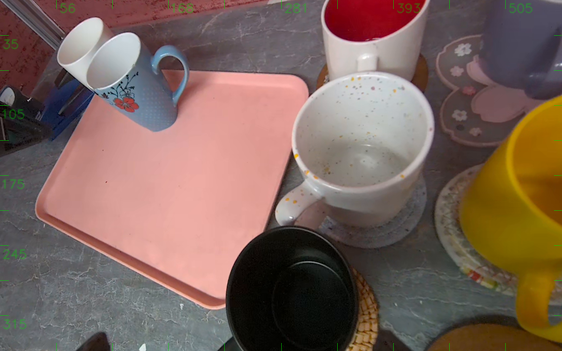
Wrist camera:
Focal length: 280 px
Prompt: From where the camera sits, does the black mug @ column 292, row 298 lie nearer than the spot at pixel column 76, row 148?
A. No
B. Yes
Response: B

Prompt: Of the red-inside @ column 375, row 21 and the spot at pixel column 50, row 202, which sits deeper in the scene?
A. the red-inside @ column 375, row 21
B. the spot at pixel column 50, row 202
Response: B

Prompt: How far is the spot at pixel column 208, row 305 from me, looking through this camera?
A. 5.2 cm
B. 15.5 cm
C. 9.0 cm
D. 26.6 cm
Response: D

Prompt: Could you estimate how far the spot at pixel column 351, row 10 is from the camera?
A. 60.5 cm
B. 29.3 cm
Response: B

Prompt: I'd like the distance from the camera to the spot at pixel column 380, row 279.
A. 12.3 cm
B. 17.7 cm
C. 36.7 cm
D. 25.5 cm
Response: D

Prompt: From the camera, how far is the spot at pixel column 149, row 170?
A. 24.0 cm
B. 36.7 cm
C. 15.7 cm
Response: B

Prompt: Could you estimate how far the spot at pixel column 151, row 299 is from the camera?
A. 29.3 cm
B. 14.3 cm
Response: A

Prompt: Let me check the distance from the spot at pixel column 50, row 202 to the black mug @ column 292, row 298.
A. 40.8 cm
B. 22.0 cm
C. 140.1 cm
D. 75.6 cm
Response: A

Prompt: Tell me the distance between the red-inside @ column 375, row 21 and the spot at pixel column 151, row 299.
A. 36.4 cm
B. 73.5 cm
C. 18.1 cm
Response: A

